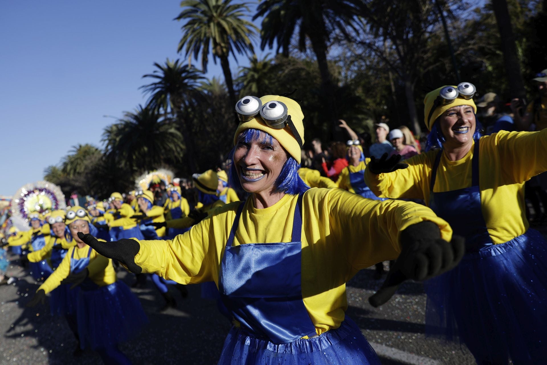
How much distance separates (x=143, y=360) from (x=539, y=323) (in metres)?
3.93

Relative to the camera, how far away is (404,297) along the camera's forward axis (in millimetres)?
4418

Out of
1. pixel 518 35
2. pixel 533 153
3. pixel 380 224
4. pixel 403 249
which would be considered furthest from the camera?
pixel 518 35

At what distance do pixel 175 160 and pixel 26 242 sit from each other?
26.8 metres

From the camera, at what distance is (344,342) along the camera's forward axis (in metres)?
1.60

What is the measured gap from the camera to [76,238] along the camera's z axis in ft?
14.0

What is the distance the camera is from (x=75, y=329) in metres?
4.84

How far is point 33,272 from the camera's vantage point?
8.20 meters

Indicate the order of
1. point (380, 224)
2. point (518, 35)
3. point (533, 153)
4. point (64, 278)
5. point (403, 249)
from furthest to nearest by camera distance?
point (518, 35) → point (64, 278) → point (533, 153) → point (380, 224) → point (403, 249)

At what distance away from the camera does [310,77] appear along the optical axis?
2512 centimetres

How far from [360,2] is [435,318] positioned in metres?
15.3

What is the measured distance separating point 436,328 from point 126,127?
3328 cm

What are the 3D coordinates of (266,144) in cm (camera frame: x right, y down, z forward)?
(-3, -18, 173)

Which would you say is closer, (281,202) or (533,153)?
(281,202)

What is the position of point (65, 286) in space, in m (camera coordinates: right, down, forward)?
(-2.77, 1.39, 4.88)

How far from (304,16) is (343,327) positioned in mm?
15798

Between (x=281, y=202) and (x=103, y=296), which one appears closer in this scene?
(x=281, y=202)

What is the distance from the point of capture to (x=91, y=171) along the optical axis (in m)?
38.5

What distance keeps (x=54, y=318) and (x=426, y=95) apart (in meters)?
6.78

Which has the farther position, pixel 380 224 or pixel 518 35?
pixel 518 35

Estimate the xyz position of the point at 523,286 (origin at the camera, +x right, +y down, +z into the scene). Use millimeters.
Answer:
(1452, 604, 2119)

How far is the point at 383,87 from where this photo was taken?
2616cm

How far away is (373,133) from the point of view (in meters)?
22.6
